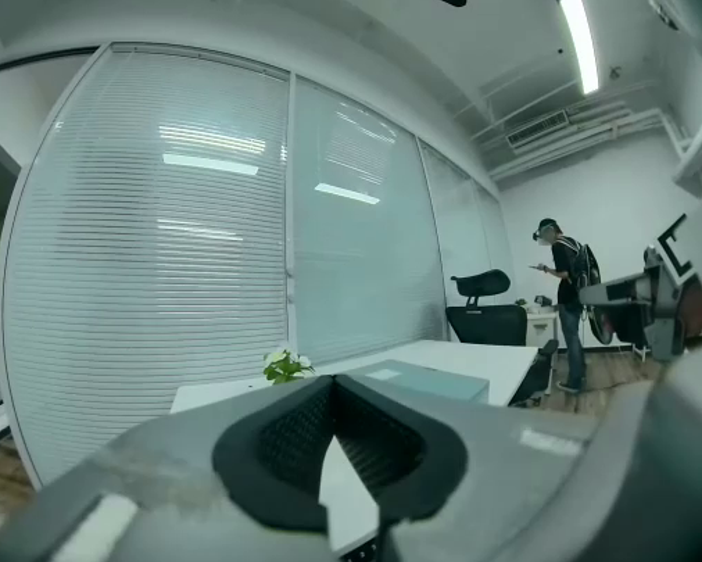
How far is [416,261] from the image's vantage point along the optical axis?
48.49 inches

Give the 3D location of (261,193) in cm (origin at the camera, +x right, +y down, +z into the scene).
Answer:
(-34.5, -34.2, 72.7)

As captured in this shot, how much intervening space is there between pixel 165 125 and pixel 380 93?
155.8 cm

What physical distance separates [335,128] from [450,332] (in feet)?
4.797

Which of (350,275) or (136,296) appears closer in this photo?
(136,296)

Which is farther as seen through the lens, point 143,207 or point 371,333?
point 371,333

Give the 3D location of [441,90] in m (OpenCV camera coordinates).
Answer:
(1.106, -2.134, 1.795)

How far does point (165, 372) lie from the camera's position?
475mm

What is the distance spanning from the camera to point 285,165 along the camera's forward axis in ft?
2.609

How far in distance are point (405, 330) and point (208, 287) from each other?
0.948 metres

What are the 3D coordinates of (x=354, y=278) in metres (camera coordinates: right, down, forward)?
(0.016, -0.012, 0.943)

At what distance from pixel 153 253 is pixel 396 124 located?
1721 mm

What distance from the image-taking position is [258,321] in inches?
26.67

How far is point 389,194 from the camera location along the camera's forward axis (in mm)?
1162

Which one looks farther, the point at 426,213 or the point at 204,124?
the point at 426,213

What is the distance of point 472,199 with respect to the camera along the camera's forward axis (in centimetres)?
202.0

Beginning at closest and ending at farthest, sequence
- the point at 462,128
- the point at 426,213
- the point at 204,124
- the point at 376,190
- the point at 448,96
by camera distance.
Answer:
the point at 204,124
the point at 376,190
the point at 426,213
the point at 448,96
the point at 462,128

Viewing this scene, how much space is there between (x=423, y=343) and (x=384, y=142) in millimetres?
1267

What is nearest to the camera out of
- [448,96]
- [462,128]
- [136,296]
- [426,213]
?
[136,296]

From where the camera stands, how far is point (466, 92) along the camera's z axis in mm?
1755

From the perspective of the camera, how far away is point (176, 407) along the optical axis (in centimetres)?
36.1

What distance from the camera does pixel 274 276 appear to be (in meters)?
0.727

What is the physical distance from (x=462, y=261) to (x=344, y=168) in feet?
3.984
